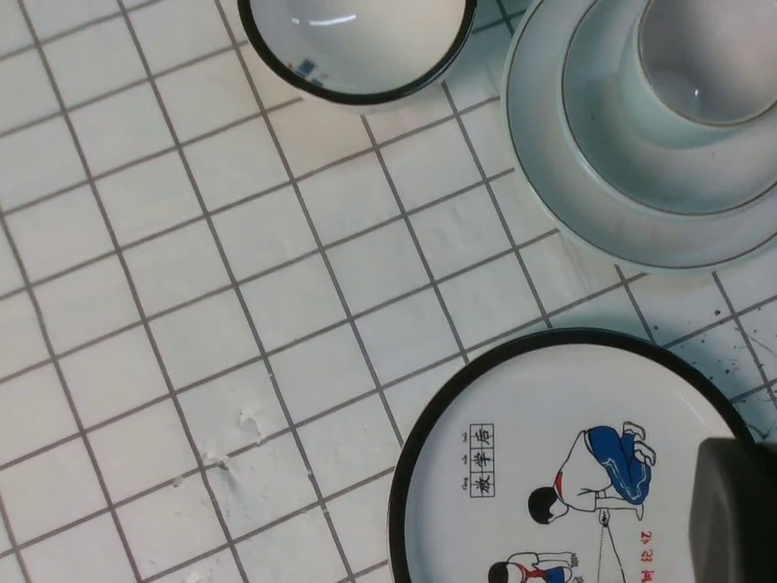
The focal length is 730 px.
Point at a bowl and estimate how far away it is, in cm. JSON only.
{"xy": [360, 51], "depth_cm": 38.1}
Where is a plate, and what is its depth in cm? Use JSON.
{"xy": [547, 468], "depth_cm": 37.6}
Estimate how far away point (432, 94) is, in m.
0.40
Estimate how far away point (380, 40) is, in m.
0.38
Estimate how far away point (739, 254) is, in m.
0.39
